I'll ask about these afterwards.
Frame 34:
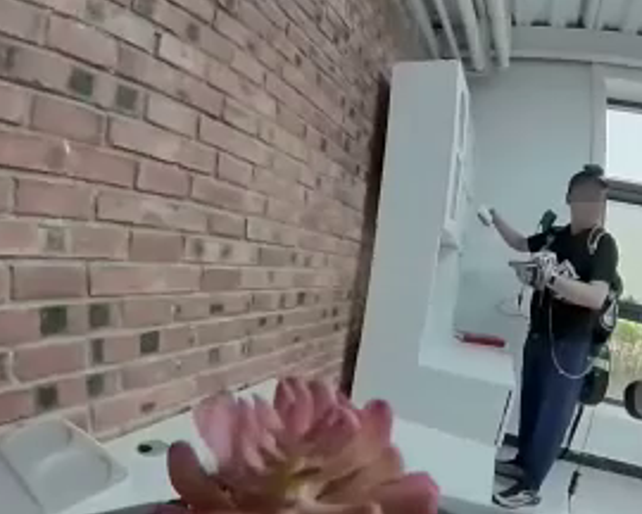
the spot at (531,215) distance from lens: 226.3 centimetres
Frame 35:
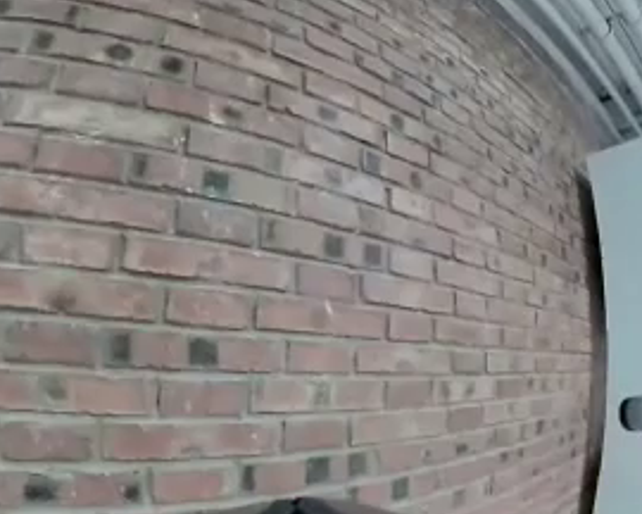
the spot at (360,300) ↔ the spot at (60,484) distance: 49.6 centimetres
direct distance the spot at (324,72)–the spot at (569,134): 125.6 centimetres
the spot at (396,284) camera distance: 62.9 centimetres
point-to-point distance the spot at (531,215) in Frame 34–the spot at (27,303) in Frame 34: 261.3 centimetres
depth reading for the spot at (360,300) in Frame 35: 58.0 centimetres
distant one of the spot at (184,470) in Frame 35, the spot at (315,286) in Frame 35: The spot at (315,286) in Frame 35
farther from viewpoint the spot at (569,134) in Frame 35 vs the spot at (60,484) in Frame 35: The spot at (569,134) in Frame 35
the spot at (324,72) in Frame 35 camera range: 65.4 centimetres
